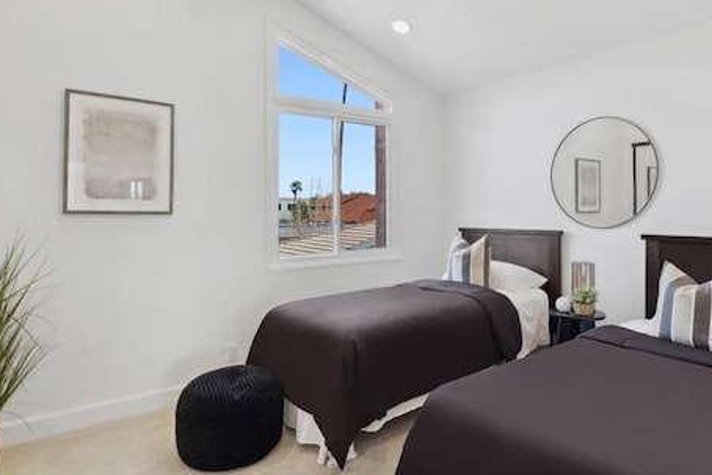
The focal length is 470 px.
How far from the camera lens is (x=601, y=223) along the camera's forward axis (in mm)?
3361

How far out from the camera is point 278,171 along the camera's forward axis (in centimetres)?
385

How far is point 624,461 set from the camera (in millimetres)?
1291

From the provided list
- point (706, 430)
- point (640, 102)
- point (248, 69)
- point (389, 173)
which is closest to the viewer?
point (706, 430)

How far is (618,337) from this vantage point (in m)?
2.37

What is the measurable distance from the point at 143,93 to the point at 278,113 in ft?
3.20

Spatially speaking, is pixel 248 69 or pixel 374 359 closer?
pixel 374 359

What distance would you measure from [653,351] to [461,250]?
1831 mm

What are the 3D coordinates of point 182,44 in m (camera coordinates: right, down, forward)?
(-1.20, -1.36, 3.38)

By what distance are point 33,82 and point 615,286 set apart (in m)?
3.98

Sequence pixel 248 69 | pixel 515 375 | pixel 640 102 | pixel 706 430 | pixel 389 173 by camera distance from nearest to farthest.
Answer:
pixel 706 430 → pixel 515 375 → pixel 640 102 → pixel 248 69 → pixel 389 173

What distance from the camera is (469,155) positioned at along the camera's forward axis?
445cm

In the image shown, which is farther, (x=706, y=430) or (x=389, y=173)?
(x=389, y=173)

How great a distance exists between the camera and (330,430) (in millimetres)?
2434

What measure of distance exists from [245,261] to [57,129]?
56.9 inches

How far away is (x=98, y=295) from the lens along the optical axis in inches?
125

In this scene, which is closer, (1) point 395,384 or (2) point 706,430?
(2) point 706,430

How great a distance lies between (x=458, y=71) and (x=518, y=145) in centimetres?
86

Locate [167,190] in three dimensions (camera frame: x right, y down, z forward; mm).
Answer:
(-1263, -330, 3354)

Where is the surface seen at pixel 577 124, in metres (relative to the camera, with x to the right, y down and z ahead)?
(1.73, -0.88, 3.48)

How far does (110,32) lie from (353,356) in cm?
255

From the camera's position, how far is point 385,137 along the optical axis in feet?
14.7

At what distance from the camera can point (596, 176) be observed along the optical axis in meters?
3.38
